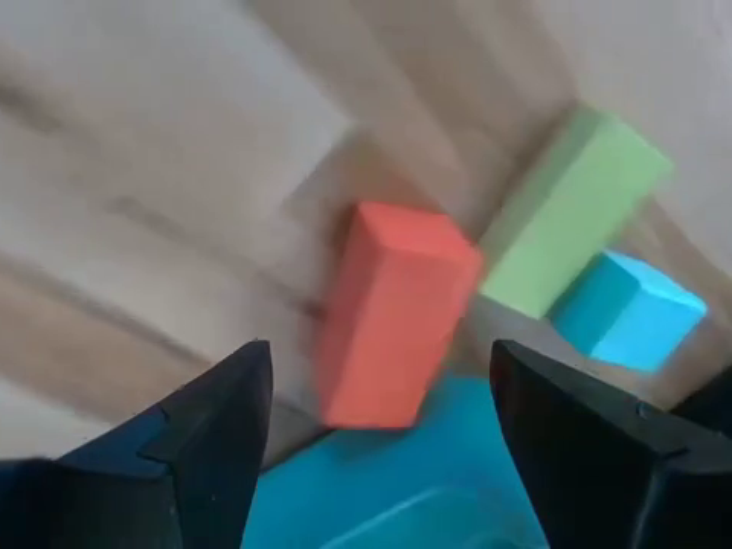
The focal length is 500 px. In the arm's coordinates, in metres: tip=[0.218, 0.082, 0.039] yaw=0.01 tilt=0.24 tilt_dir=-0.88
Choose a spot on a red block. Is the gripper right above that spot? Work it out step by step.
Red block: pixel (394, 311)
Going straight down, the gripper lands at: (368, 297)
Offset right in the image ≈ 0.006 m
Offset up in the image ≈ -0.004 m
Image right, in the arm's axes = (cos(yaw), sin(yaw)) = (cos(0.01), sin(0.01)) = (1.000, 0.010)
Image up, in the arm's axes = (-sin(yaw), cos(yaw)) = (-0.010, 1.000)
Move = offset right × image right + offset up × image up = 0.006 × (1.000, 0.010) + (-0.004) × (-0.010, 1.000) = (0.006, -0.004) m
Target = tip + move = (0.218, 0.082) + (0.006, -0.004) = (0.224, 0.078) m
Length of the move = √(0.006² + (-0.004)²) = 0.007 m
Lined up (within 0.02 m)? 0.007 < 0.02, so yes
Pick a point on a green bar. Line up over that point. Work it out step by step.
Green bar: pixel (575, 209)
Going straight down, the gripper lands at: (368, 297)
Offset right in the image ≈ 0.065 m
Offset up in the image ≈ 0.013 m
Image right, in the arm's axes = (cos(yaw), sin(yaw)) = (cos(0.01), sin(0.01)) = (1.000, 0.010)
Image up, in the arm's axes = (-sin(yaw), cos(yaw)) = (-0.010, 1.000)
Move = offset right × image right + offset up × image up = 0.065 × (1.000, 0.010) + 0.013 × (-0.010, 1.000) = (0.065, 0.014) m
Target = tip + move = (0.218, 0.082) + (0.065, 0.014) = (0.283, 0.096) m
Length of the move = √(0.065² + 0.014²) = 0.066 m
Lined up before moving (within 0.02 m)? 0.066 ≥ 0.02, so no
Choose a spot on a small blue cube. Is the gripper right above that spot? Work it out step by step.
Small blue cube: pixel (626, 310)
Going straight down, the gripper lands at: (368, 297)
Offset right in the image ≈ 0.081 m
Offset up in the image ≈ -0.015 m
Image right, in the arm's axes = (cos(yaw), sin(yaw)) = (cos(0.01), sin(0.01)) = (1.000, 0.010)
Image up, in the arm's axes = (-sin(yaw), cos(yaw)) = (-0.010, 1.000)
Move = offset right × image right + offset up × image up = 0.081 × (1.000, 0.010) + (-0.015) × (-0.010, 1.000) = (0.081, -0.014) m
Target = tip + move = (0.218, 0.082) + (0.081, -0.014) = (0.299, 0.068) m
Length of the move = √(0.081² + (-0.014)²) = 0.082 m
Lined up (within 0.02 m)? 0.082 ≥ 0.02, so no
